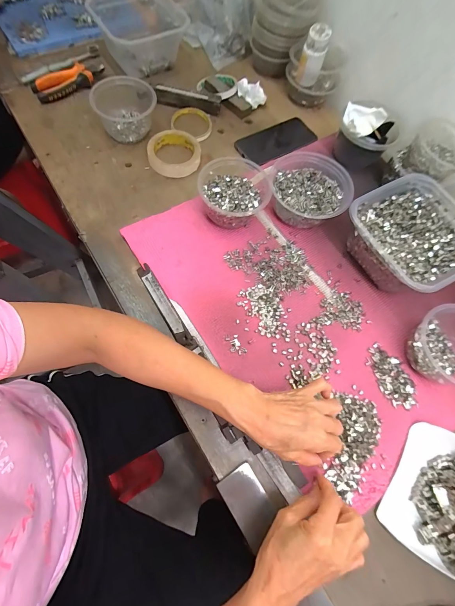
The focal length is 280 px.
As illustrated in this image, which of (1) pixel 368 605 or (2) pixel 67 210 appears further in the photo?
(2) pixel 67 210

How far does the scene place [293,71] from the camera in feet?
2.08

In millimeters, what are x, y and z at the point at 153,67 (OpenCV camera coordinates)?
(-167, -508, 632)

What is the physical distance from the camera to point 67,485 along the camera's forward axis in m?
0.35

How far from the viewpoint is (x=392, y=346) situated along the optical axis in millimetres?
455

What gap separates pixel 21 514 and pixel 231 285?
1.217 feet

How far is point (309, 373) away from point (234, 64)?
28.53 inches

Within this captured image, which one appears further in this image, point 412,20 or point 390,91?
point 390,91

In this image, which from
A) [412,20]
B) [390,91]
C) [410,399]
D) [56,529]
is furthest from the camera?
[390,91]

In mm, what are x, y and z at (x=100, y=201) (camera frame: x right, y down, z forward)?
(-226, -175, 487)

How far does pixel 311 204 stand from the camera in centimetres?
50.3

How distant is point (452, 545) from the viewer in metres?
0.35

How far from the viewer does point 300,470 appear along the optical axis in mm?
366

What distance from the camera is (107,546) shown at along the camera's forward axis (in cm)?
44.3

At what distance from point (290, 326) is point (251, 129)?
1.417 ft

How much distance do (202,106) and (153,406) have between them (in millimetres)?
620

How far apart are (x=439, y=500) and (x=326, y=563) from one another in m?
0.19

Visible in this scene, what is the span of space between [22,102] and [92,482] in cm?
74.5

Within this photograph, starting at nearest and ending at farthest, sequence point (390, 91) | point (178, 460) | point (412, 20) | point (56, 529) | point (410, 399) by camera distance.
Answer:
point (56, 529), point (410, 399), point (412, 20), point (390, 91), point (178, 460)

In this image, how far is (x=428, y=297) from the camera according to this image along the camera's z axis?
49.1cm

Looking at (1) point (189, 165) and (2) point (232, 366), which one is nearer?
(2) point (232, 366)

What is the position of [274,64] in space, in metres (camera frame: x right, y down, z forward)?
(0.098, -0.528, 0.675)

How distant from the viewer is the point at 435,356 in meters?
0.43
